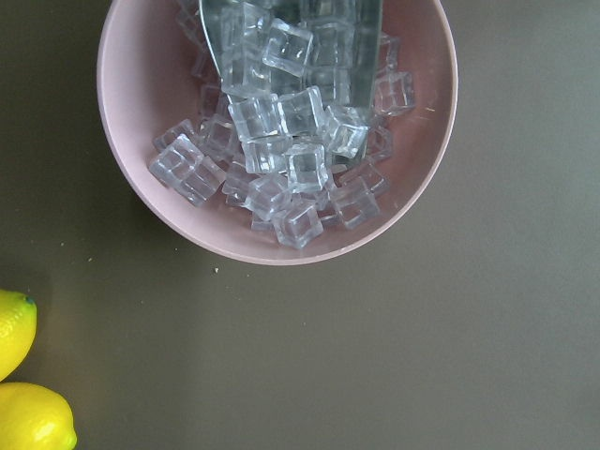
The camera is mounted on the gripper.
What depth does the camera see the spot at pixel (3,312) at? Report lengths in centimeters.

30.2 cm.

Guess how far the spot at pixel (275,377) is from the lens. Report lengths in centimeters.

36.2 cm.

Along the viewing direction, how far away is the spot at pixel (102,247)? Report lengths in centimeters.

34.1 cm.

Give me the range from the camera to the spot at pixel (371,420). Report lengths in centimeters.

37.2 cm.

Tell me the distance between the camera and the spot at pixel (122,406). Report lengths in centimeters.

35.7 cm.

